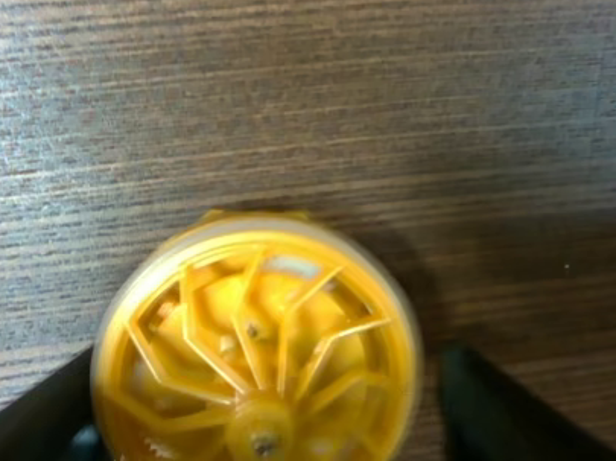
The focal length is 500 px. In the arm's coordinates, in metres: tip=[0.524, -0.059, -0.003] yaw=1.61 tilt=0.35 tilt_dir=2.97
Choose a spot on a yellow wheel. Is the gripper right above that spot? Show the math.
Yellow wheel: pixel (253, 317)
Where the gripper would land: (279, 363)
Error right in the picture ≈ -0.006 m
Error up in the picture ≈ 0.014 m
Picture right, in the arm's axes = (cos(yaw), sin(yaw)) = (cos(1.61), sin(1.61)) = (-0.039, 0.999)
Picture up, in the arm's axes = (-sin(yaw), cos(yaw)) = (-0.999, -0.039)
Move = error right × picture right + error up × picture up = -0.006 × (-0.039, 0.999) + 0.014 × (-0.999, -0.039) = (-0.014, -0.007) m
Target = tip + move = (0.524, -0.059) + (-0.014, -0.007) = (0.510, -0.066) m
Distance to move = √((-0.014)² + (-0.007)²) = 0.016 m
Lined up (within 0.02 m)? 0.016 < 0.02, so yes
